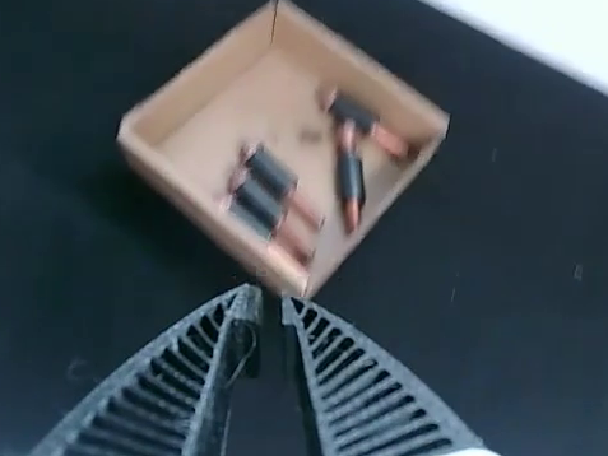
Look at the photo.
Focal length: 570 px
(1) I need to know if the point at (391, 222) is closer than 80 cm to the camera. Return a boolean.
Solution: True
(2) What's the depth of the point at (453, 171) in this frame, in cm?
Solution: 41.4
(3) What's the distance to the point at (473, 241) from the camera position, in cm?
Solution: 39.1
